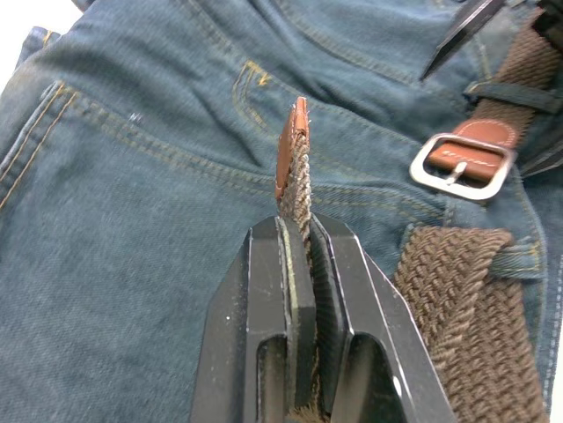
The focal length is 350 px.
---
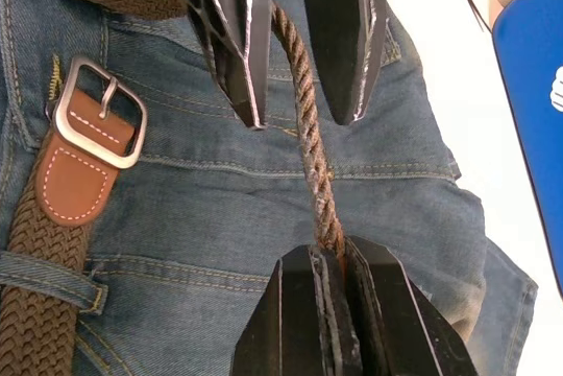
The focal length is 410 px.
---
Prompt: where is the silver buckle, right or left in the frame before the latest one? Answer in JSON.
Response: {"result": "right"}

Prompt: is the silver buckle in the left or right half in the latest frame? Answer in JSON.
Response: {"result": "left"}

